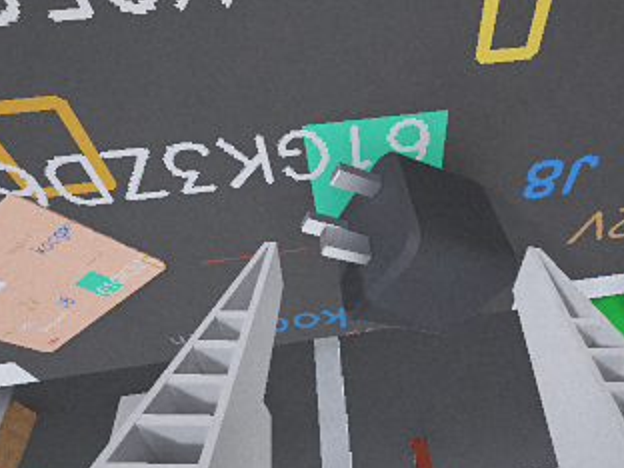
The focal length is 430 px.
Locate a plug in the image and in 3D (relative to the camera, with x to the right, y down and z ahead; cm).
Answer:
(415, 245), at (2.7, 0.2, 10.9)

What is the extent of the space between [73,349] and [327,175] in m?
0.151

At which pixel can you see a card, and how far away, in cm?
[31,277], 17.4 cm

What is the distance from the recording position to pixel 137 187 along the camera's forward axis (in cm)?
14.4

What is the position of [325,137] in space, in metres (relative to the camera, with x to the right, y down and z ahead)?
(0.005, -0.031, 0.132)

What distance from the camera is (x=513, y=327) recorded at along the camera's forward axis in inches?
63.60

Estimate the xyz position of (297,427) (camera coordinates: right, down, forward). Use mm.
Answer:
(-49, 935, 2210)

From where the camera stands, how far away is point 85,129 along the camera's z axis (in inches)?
5.00

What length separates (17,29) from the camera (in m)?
0.106

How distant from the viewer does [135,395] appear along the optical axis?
1.758 meters

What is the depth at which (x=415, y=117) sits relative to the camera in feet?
0.416

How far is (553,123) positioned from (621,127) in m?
0.027

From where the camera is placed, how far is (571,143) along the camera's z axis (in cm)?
13.7

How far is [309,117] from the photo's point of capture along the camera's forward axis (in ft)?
0.413
